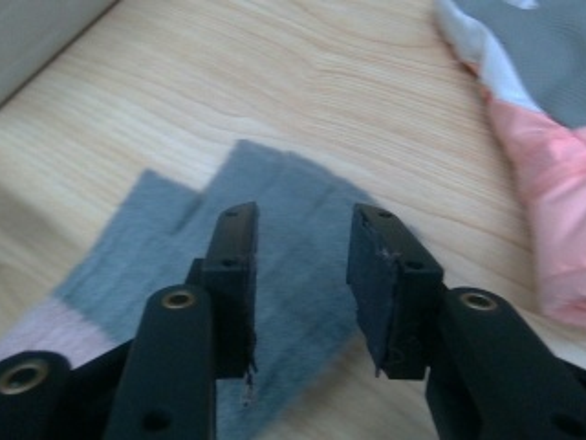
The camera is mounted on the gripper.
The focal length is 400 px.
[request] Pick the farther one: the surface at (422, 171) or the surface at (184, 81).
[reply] The surface at (184, 81)
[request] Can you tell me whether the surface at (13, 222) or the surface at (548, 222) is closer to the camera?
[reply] The surface at (548, 222)
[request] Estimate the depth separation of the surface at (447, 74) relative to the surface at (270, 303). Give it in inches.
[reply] 2.8 inches
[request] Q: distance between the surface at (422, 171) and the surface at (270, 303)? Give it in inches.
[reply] 3.7 inches
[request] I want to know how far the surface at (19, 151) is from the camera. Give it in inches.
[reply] 8.4 inches
